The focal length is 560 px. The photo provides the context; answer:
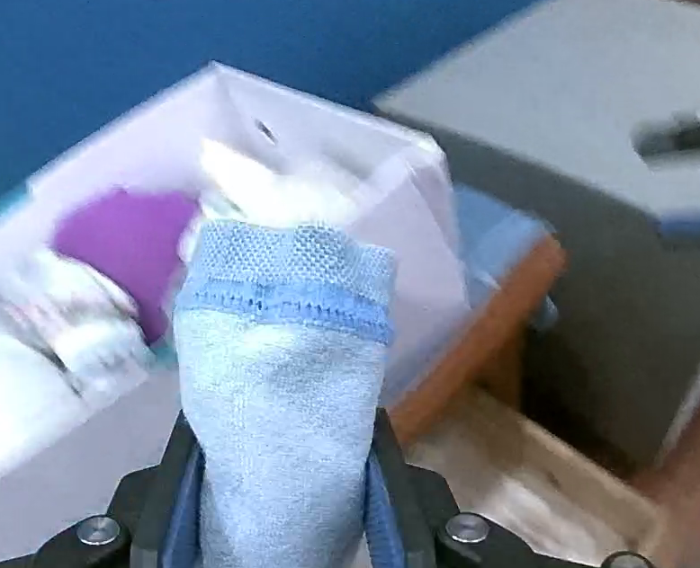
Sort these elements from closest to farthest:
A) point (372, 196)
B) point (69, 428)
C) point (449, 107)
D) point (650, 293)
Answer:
point (69, 428) → point (372, 196) → point (650, 293) → point (449, 107)

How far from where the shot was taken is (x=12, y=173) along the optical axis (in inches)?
19.00

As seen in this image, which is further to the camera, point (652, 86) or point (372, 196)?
point (652, 86)

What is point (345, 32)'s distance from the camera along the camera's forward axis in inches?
26.00

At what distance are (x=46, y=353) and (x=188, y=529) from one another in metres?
0.231

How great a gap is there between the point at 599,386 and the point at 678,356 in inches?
5.52

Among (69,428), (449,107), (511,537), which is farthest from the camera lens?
(449,107)

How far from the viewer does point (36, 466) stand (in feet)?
0.565

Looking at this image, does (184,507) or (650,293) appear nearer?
(184,507)

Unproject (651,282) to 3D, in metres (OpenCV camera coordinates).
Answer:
(0.256, -0.001, 0.418)

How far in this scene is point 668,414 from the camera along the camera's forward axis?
49.6 centimetres

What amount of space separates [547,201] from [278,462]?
0.429 metres

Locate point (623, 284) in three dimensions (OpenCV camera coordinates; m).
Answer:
(0.244, 0.001, 0.451)

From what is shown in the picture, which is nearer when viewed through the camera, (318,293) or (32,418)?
(318,293)

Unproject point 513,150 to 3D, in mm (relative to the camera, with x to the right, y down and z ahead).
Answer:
(144, -115, 461)

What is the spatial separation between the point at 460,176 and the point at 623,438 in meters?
0.364

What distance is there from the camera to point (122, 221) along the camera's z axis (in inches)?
12.55

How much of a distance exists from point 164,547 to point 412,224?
19.0cm

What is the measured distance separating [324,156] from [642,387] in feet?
1.339

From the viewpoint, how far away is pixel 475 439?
1.593 ft

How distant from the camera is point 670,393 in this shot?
1.563ft

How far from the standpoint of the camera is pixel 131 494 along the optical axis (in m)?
0.086

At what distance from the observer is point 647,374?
489 mm
